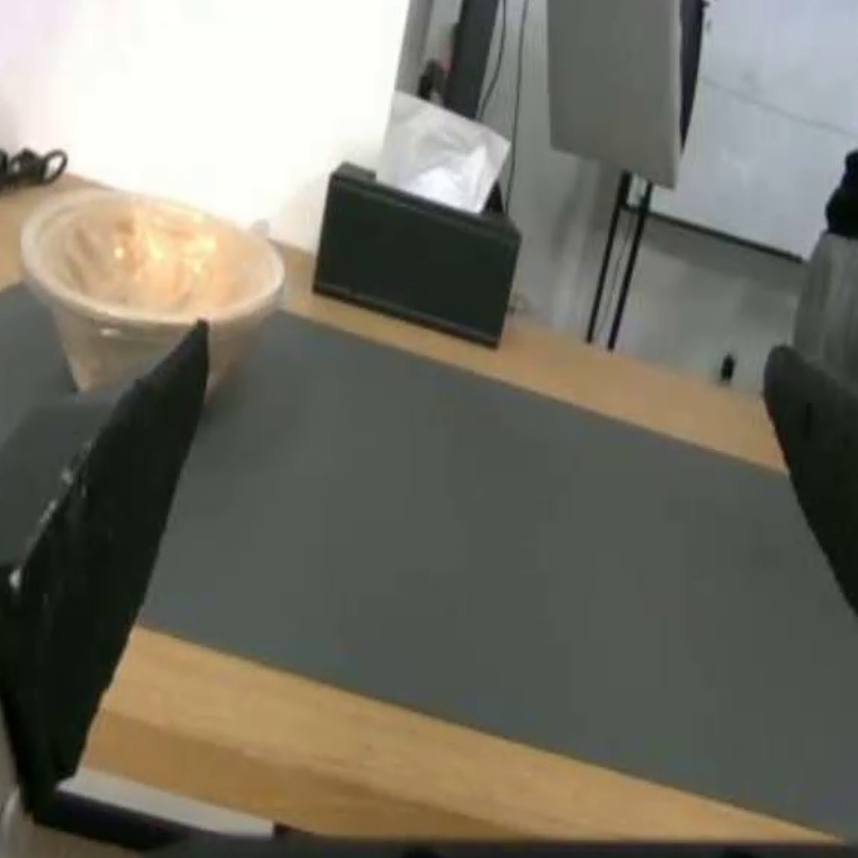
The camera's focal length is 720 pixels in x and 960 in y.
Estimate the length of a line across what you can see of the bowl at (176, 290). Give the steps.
True size ~ 12.9 cm
Edges: (29, 289), (284, 292)
Apparent size = sqrt((284 - 29)**2 + (292 - 289)**2) = 255 px
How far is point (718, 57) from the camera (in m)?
2.53
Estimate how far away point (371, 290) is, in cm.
71.6
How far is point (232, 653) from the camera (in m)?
0.29
